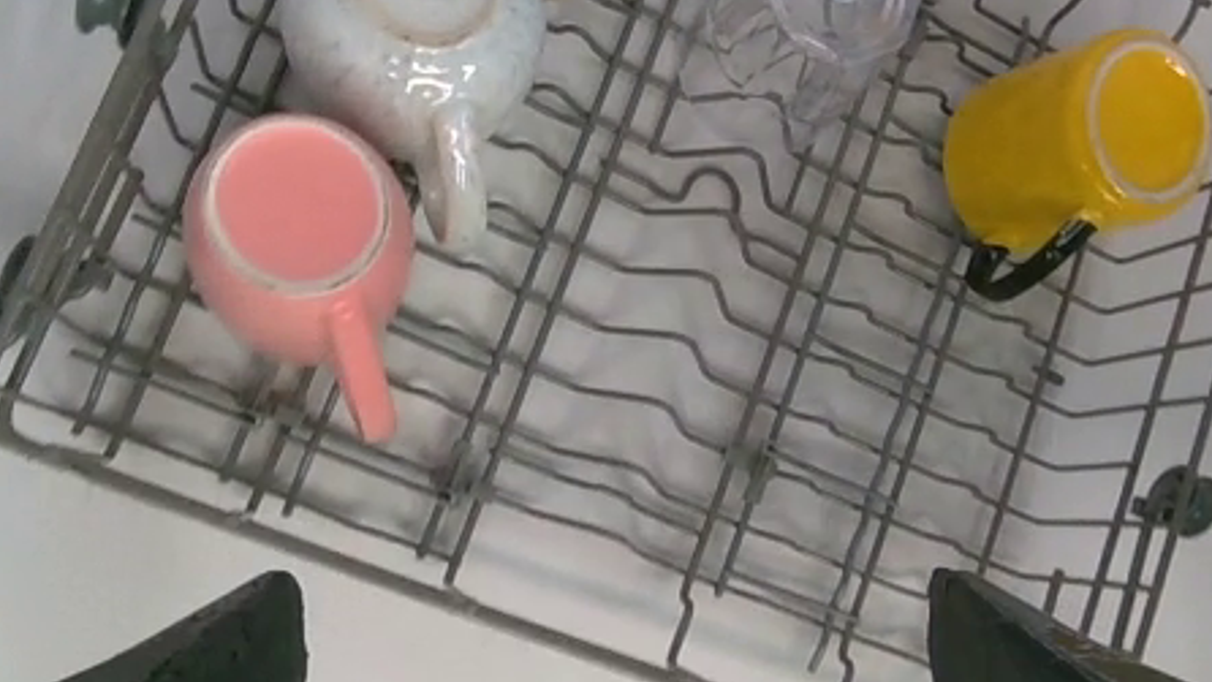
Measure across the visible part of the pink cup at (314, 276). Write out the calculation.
Physical size ≈ 7.5 cm
Opposite edges: (256, 349), (396, 177)
Size in pixels = √((396 − 256)² + (349 − 177)²) = 222 px
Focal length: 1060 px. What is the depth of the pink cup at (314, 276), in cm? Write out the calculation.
Depth = focal length × physical size ÷ size in pixels = 1060 × 7.5 ÷ 222 = 35.8 cm
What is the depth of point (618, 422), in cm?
47.5
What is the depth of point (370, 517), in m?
0.44
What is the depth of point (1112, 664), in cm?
10.7
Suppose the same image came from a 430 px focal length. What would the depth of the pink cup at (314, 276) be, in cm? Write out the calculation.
Depth = focal length × physical size ÷ size in pixels = 430 × 7.5 ÷ 222 = 14.5 cm
